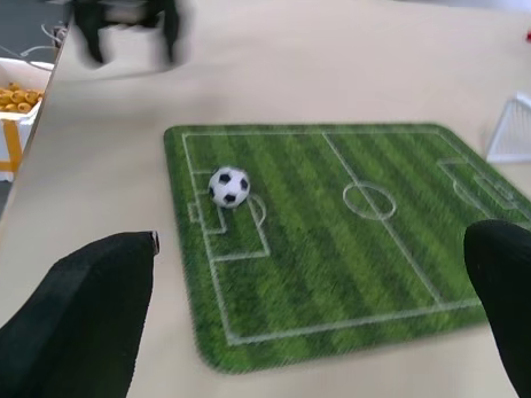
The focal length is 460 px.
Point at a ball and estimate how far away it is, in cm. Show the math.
Location: (231, 185)
Opposite edges: (208, 187), (250, 187)
Span in pixels = 250 - 208 = 42 px
Actual span ≈ 2.4 cm
Distance = focal length * actual span / span in pixels = 460 * 2.4 / 42 = 26.3 cm
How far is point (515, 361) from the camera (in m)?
0.083
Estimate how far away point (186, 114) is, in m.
0.346
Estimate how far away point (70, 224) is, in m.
0.233
